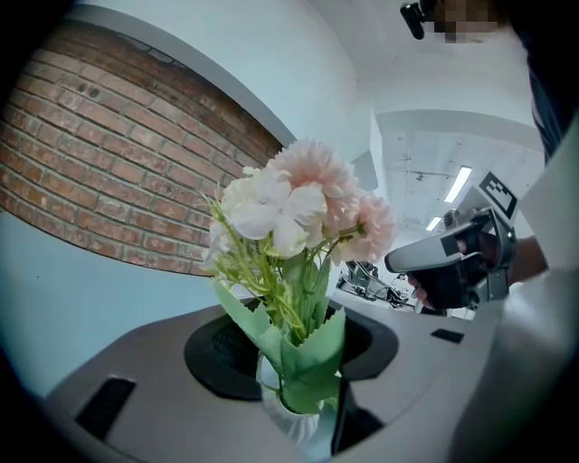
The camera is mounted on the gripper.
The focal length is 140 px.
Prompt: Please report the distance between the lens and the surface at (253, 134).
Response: 51.5 cm.

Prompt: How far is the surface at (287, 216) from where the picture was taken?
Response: 7.9 cm.

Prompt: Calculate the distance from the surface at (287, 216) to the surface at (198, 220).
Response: 48.0 cm.

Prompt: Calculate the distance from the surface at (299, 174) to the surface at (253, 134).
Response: 60.3 cm.

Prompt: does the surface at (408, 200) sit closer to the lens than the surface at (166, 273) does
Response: No.

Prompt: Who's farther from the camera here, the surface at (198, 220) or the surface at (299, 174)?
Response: The surface at (198, 220).

